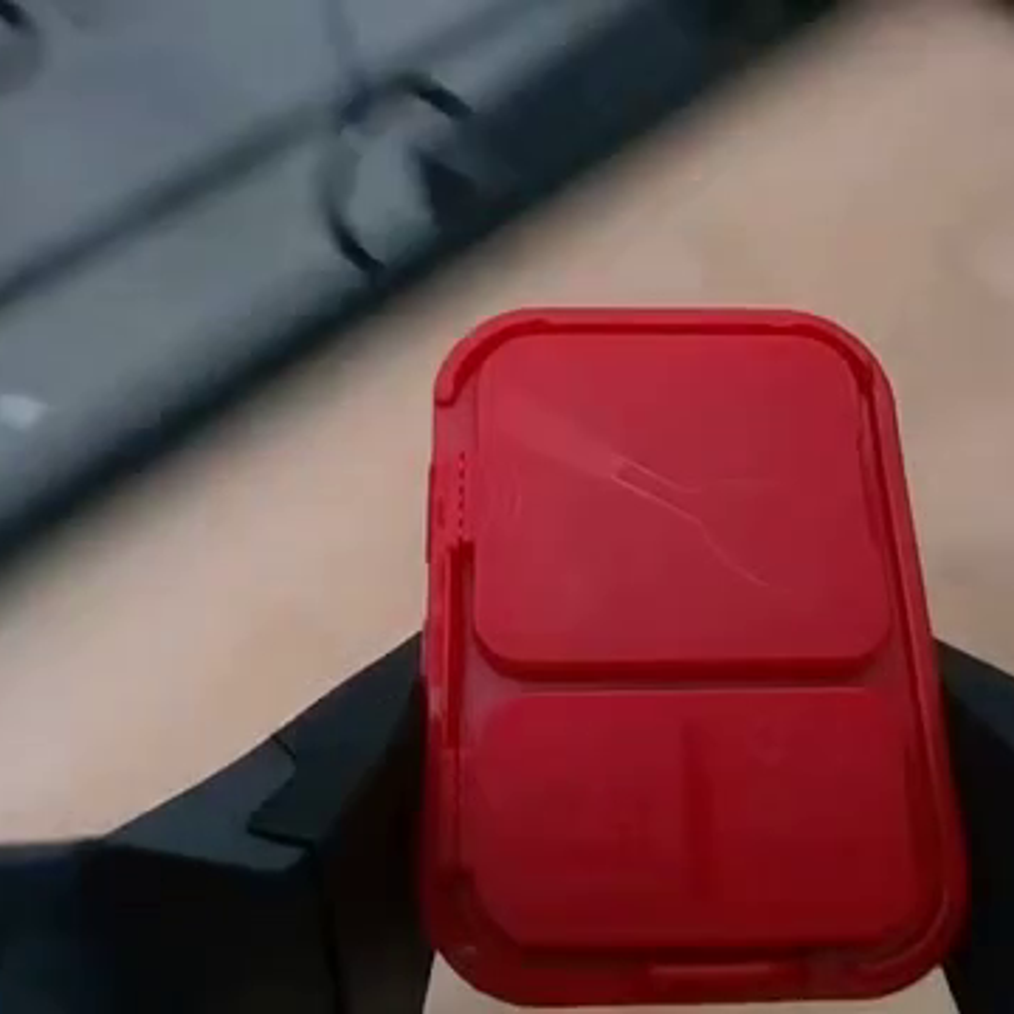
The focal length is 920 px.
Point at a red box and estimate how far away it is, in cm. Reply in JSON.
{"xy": [683, 649], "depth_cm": 8.4}
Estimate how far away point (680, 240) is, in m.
0.348
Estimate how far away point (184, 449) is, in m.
0.296
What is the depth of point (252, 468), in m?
0.295
